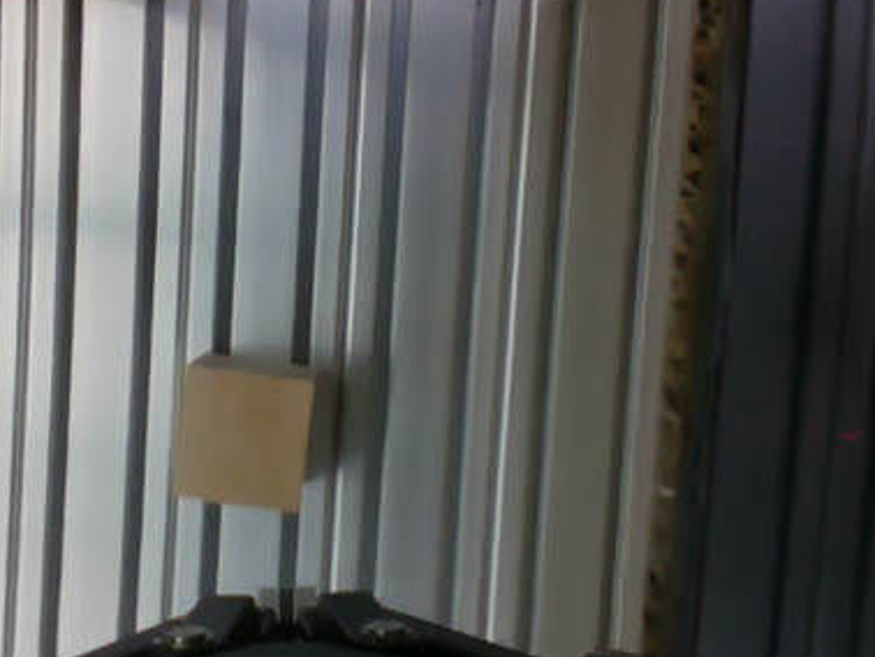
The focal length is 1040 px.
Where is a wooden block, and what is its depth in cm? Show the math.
Pixel: (244, 433)
Edge pixels: (235, 502), (253, 363)
Apparent span = sqrt((253 - 235)^2 + (502 - 363)^2) = 140 px
True span ≈ 6.3 cm
Distance = focal length * true span / apparent span = 1040 * 6.3 / 140 = 46.8 cm
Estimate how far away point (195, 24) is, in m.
0.509
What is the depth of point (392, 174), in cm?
51.0
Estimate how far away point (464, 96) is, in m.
0.505
